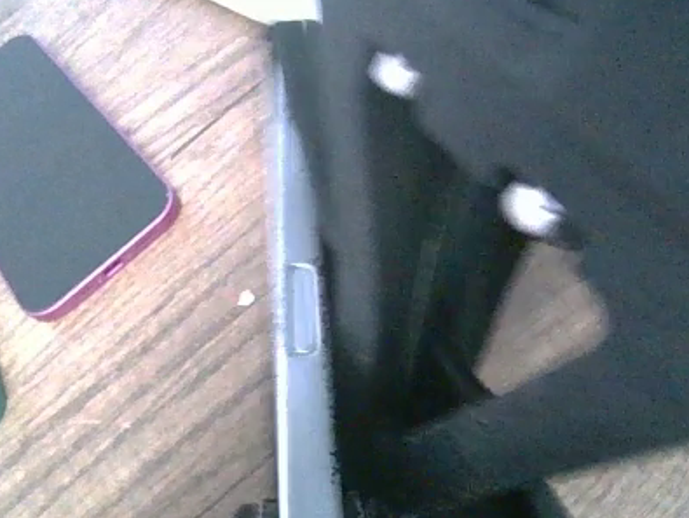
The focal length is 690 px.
- How far is the surface at (311, 185) from where the picture was taken (centimetres)?
= 11.5
- Relative to the camera, is the surface at (264, 470) farther off than the surface at (403, 477)? (yes/no)
= Yes.
- From where this photo was taken, how far away is the surface at (70, 262) (centimetres)?
= 24.8
- Is the surface at (241, 497) more than 45 cm from where the picture was taken? (yes/no)
= No.
- Give the depth of the surface at (560, 344) relative to the camera. Answer in centimetres.
= 19.8
- how far away is the surface at (206, 344) from the camera in this shot
Answer in centimetres.
= 22.6
